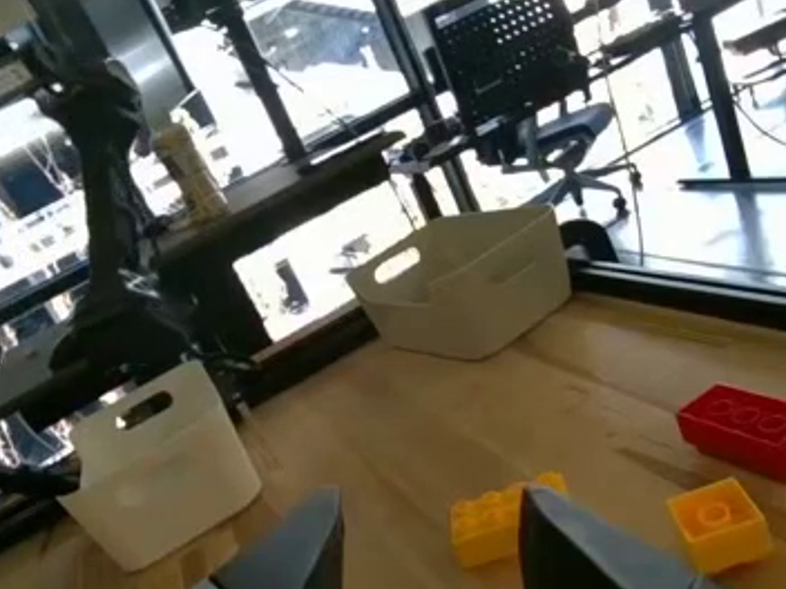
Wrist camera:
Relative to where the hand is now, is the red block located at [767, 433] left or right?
right
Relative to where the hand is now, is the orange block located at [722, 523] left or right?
right
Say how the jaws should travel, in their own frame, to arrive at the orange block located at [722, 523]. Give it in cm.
right 14 cm, then down 10 cm, then forward 17 cm
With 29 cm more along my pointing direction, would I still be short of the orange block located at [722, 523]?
no
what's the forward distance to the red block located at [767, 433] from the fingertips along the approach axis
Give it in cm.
roughly 22 cm
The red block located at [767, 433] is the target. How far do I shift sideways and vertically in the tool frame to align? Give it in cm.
right 17 cm, then down 8 cm
